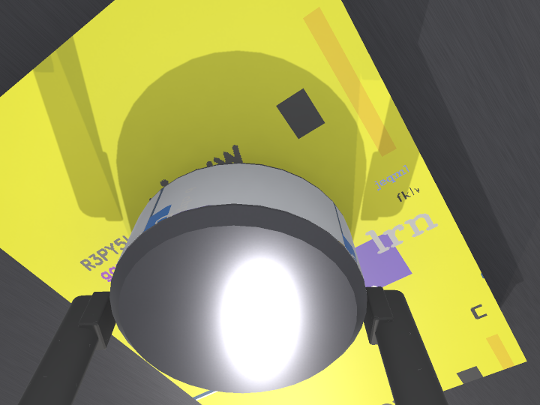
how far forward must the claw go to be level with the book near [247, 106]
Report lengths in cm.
2.3 centimeters
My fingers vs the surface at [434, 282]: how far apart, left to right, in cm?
8.0 centimeters to the right
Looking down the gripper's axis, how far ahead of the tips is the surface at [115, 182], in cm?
2.4 centimeters
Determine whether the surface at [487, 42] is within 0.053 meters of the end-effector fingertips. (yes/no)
no
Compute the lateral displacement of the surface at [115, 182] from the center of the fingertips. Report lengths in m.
0.044 meters to the left
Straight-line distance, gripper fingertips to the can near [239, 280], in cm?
2.4 centimeters
